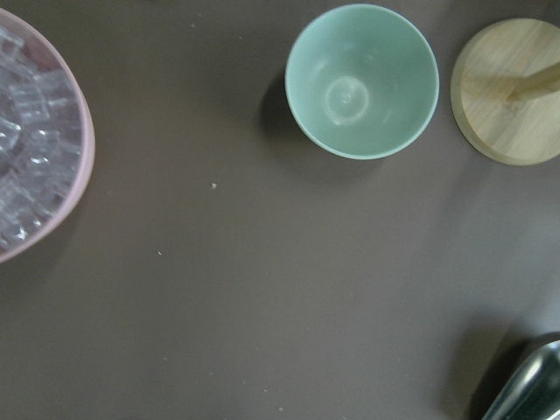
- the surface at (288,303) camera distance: 39.6 centimeters
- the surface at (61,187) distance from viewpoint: 31.8 centimeters
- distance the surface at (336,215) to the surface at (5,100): 29.9 centimeters
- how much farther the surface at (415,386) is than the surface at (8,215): 9.7 centimeters
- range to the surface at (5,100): 31.8 centimeters
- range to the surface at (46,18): 37.6 centimeters
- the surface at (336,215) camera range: 40.0 centimeters
